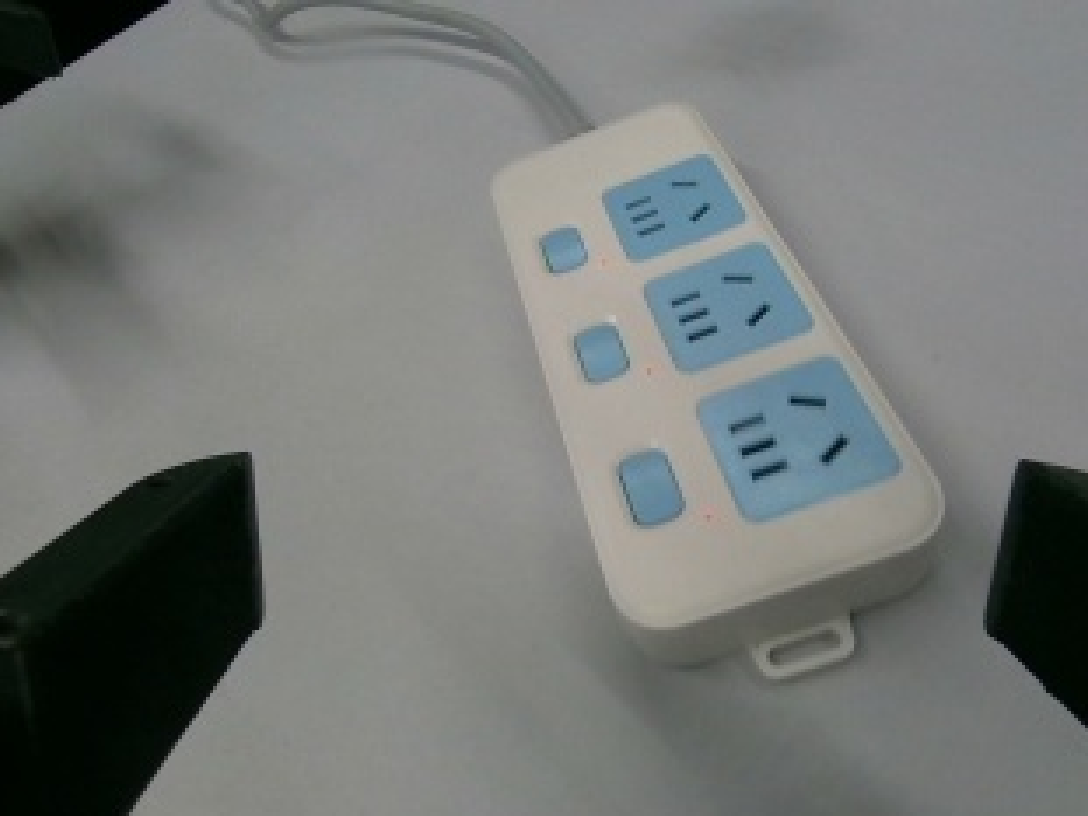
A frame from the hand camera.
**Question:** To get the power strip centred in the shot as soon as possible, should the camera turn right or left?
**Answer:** Right.

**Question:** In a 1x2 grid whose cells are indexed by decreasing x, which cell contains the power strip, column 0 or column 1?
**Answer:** Column 0.

